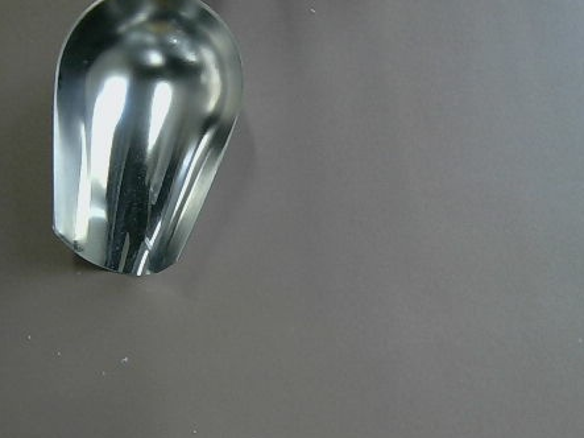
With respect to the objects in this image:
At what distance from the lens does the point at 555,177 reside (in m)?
0.360

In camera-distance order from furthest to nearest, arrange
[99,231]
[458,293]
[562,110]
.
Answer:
[562,110] > [458,293] > [99,231]

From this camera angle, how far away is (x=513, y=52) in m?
0.372

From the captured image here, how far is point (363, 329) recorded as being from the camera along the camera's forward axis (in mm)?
338

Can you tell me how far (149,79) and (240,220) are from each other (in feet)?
0.299

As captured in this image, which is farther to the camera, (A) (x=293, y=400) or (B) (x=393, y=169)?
(B) (x=393, y=169)

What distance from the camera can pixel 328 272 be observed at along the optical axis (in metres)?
0.342

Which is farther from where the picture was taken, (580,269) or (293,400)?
(580,269)

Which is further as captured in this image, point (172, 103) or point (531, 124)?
point (531, 124)

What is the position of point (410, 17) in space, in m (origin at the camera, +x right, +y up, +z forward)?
(0.070, 0.119, 0.372)

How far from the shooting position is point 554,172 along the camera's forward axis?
361 millimetres

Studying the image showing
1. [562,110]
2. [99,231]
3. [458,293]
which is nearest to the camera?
[99,231]

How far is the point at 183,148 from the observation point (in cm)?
32.9

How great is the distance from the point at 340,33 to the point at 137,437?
0.257m

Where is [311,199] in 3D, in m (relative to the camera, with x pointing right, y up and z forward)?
(0.011, 0.011, 0.348)

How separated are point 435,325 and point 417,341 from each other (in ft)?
0.045

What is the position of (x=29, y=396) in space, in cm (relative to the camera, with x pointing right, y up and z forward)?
(-14.2, -9.6, 31.9)

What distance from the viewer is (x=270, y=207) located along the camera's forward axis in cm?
34.6

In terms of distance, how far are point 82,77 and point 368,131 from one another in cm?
16.1

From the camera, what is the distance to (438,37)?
1.217 ft

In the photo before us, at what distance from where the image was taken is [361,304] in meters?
0.340

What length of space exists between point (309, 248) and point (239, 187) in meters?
0.053

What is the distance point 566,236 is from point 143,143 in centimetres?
24.2
